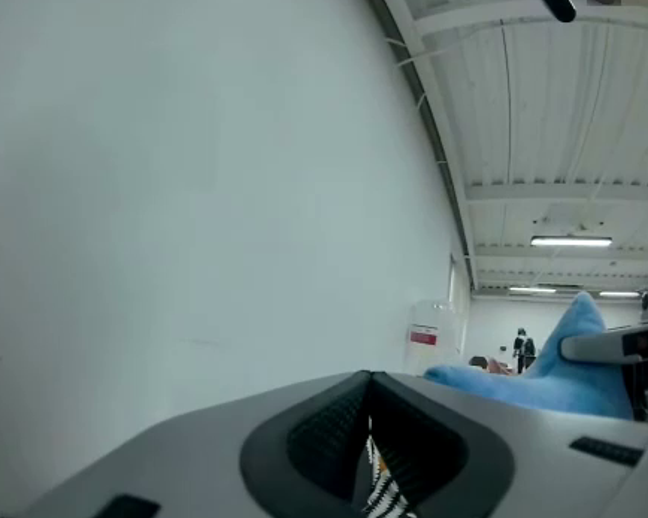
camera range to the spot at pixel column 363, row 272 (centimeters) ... 86
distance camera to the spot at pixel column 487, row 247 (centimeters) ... 349
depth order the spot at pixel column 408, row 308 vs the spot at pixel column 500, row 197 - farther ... spot at pixel column 500, row 197
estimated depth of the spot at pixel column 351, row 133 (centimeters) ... 79
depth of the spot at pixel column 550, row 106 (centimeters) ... 100
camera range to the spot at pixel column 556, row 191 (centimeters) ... 158
